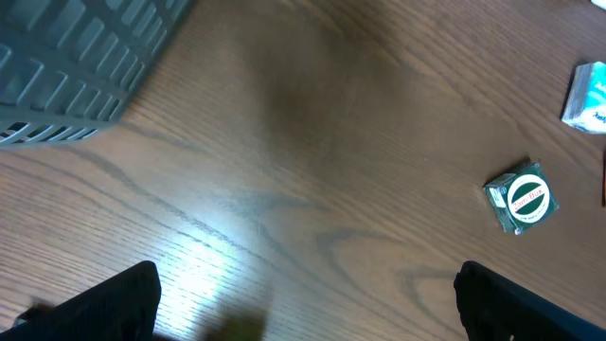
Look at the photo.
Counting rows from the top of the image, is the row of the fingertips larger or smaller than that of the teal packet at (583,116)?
The row number is larger for the fingertips.
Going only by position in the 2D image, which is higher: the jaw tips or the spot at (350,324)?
The jaw tips are higher in the 2D image.
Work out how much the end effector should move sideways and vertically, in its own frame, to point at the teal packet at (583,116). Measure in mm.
To line the gripper up with the teal packet at (583,116) in its own frame, it should move 327 mm right and 28 mm down.
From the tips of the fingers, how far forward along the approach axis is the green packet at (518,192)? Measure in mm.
Approx. 234 mm.
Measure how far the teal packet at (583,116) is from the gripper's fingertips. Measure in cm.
Estimated at 43.1 cm.
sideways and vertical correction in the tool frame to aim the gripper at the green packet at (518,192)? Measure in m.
The gripper should go 0.245 m right and 0.104 m down.
